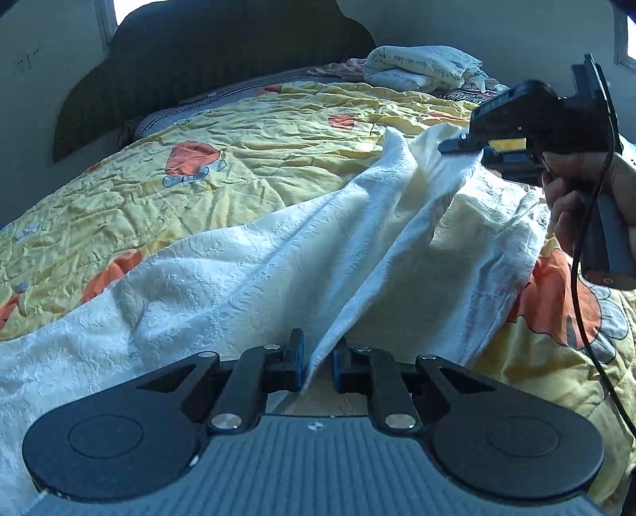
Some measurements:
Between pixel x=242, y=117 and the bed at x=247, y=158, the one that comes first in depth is the bed at x=247, y=158.
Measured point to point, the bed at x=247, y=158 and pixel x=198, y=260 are 22.6cm apart.
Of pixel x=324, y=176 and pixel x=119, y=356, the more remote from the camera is pixel x=324, y=176.
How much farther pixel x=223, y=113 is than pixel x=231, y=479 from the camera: 55.4cm.
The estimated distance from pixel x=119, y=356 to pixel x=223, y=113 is 61.0cm.
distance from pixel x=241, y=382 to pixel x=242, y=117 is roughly 60.7cm
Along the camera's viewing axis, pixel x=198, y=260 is 20.0cm out.
